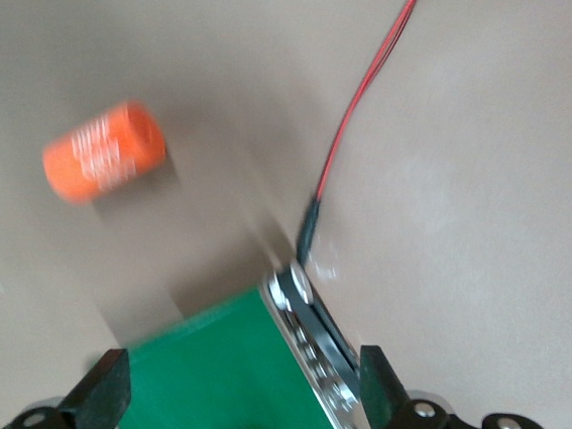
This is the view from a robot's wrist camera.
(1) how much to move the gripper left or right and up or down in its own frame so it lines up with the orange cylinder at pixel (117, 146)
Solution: left: 0.102 m / up: 0.095 m
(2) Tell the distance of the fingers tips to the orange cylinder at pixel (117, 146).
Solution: 0.188 m
